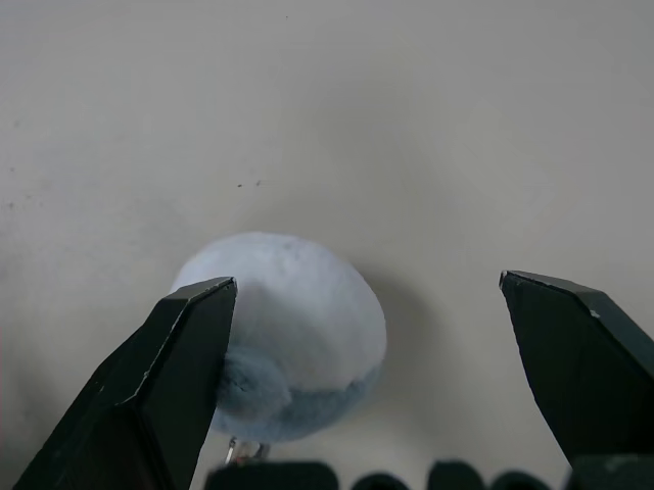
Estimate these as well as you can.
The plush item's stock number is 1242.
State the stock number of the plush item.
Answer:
1242
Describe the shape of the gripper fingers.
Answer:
They are angular and wedge-like, narrowing toward their tips.
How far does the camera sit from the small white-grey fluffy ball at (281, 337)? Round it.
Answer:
Around 10 centimeters
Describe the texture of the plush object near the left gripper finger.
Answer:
It looks soft and fuzzy, like short plush fabric.
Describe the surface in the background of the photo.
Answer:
It is a plain, pale greyish surface with a few small dark specks.
